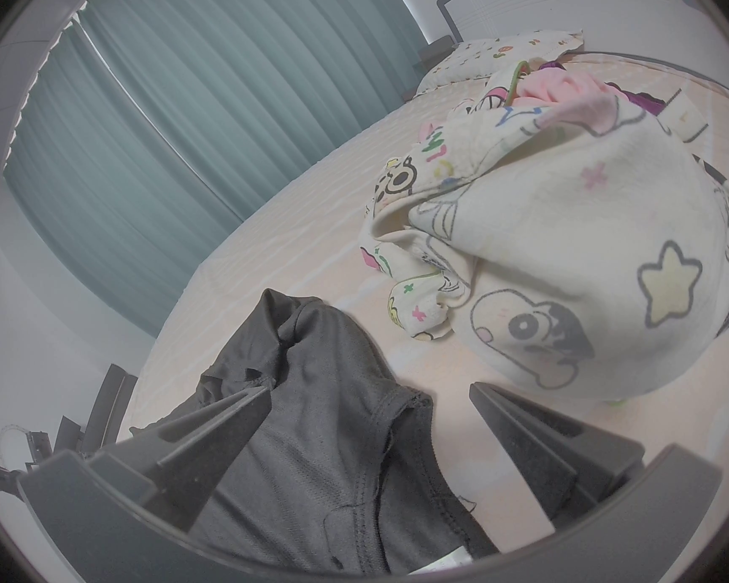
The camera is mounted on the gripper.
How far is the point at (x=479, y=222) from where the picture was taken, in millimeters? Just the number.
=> 64
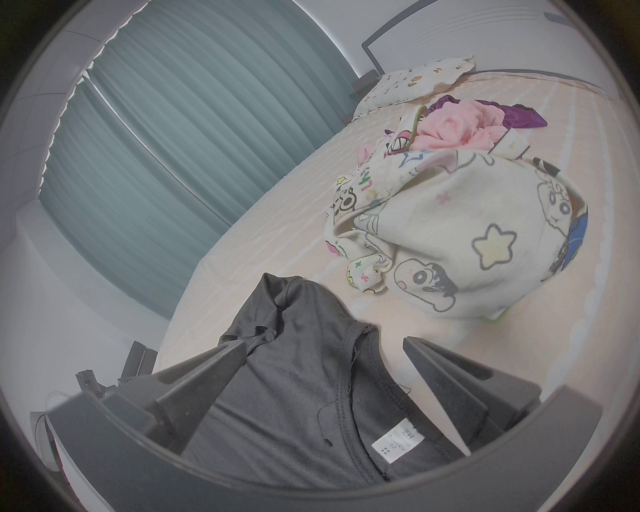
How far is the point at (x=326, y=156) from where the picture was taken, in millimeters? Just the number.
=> 693
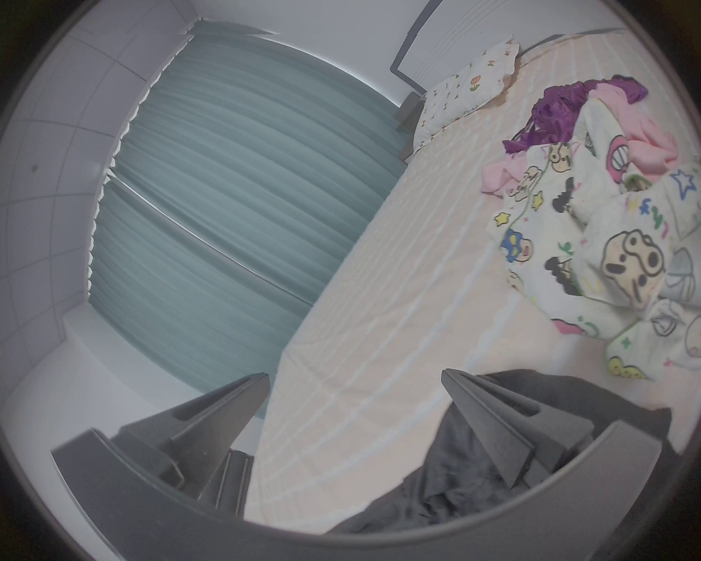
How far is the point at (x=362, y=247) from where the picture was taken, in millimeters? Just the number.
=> 875
